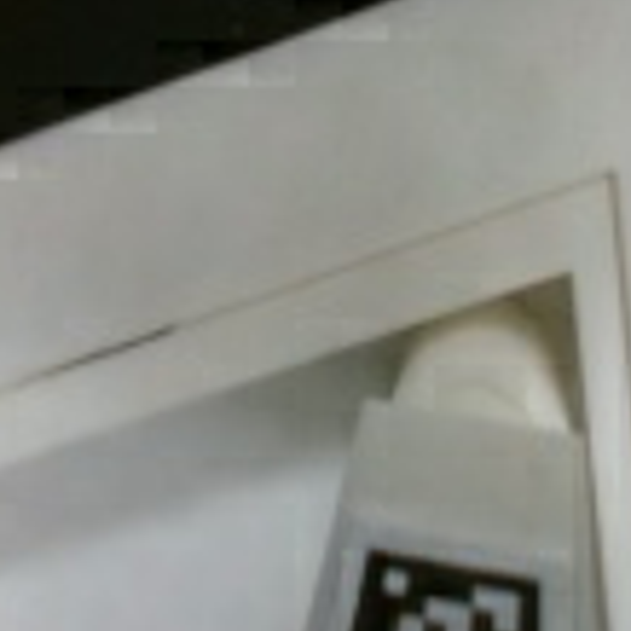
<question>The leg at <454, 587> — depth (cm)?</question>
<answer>9.7 cm.</answer>
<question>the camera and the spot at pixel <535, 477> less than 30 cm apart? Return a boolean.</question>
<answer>True</answer>
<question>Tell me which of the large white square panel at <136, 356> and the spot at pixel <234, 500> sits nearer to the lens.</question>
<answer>The large white square panel at <136, 356> is in front.</answer>
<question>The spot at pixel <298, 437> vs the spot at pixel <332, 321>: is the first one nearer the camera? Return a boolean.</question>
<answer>False</answer>
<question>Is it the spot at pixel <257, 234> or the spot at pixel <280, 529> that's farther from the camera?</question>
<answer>the spot at pixel <280, 529></answer>
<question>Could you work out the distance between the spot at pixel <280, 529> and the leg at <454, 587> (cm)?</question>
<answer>roughly 7.5 cm</answer>
